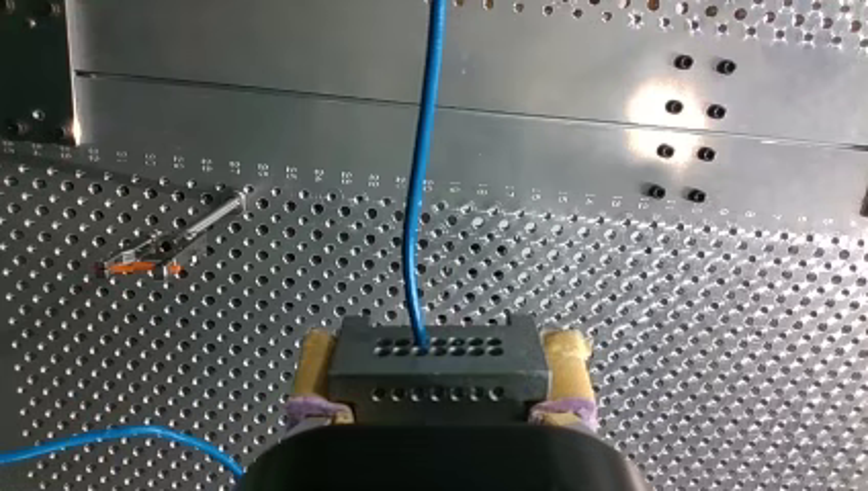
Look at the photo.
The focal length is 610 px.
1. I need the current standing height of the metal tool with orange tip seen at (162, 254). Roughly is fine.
0.16 m.
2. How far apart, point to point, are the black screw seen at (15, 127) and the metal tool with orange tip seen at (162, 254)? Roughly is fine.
0.21 m.
